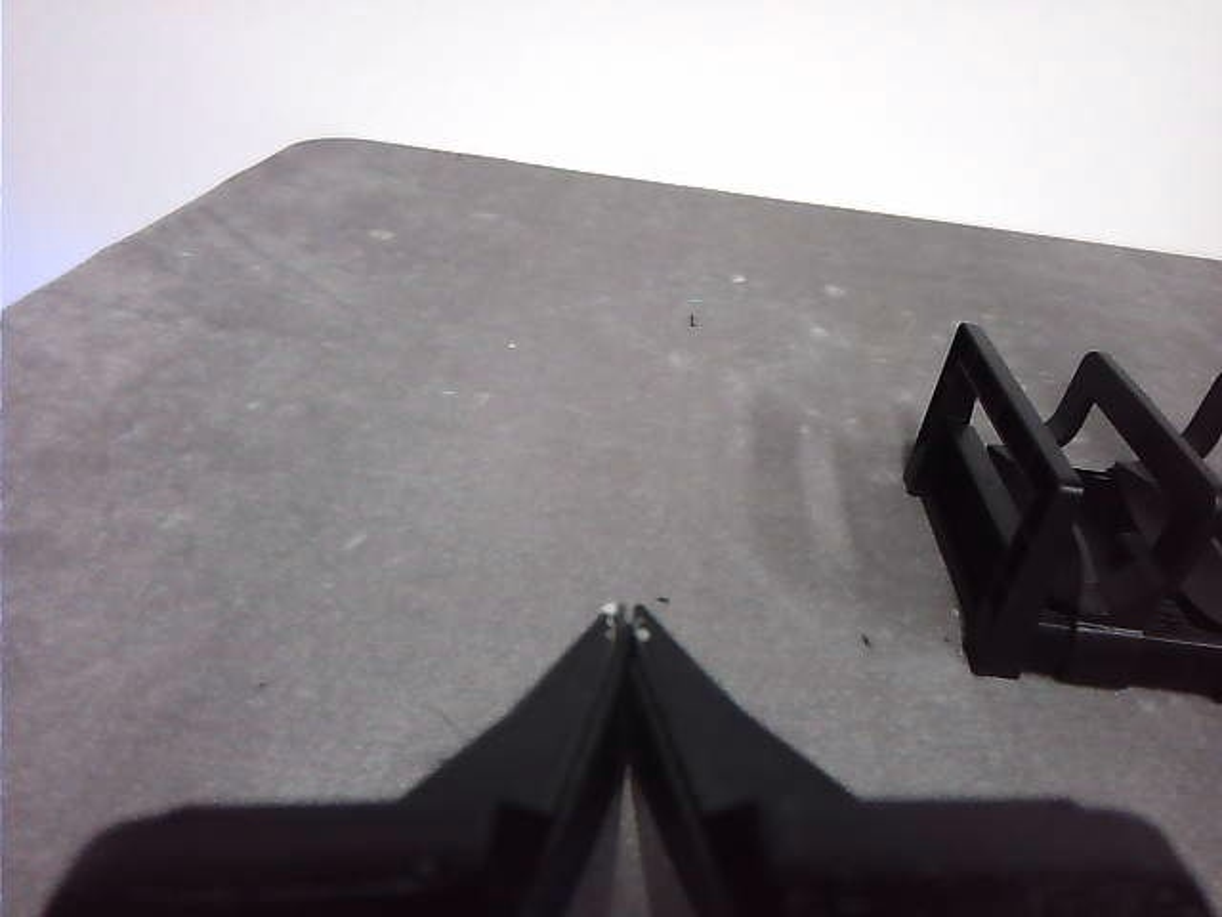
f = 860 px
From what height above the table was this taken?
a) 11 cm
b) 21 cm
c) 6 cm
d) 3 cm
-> b)
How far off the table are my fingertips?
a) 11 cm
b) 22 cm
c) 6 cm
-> a)
